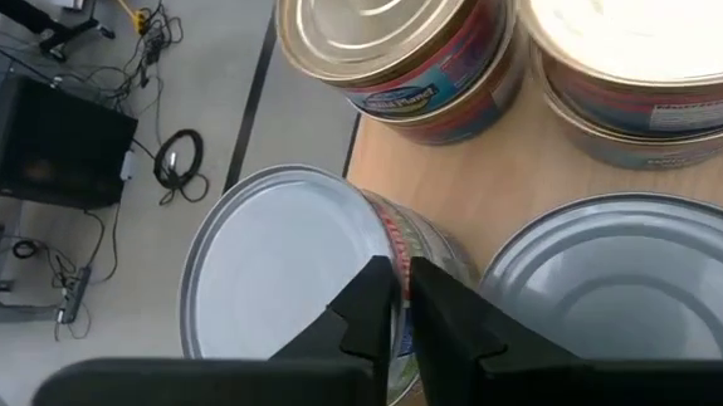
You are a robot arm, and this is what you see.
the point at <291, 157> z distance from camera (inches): 57.9
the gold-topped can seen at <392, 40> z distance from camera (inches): 5.5
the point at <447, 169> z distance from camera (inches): 8.1
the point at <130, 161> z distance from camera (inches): 78.6
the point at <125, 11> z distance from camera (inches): 91.5
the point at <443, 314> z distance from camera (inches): 2.9
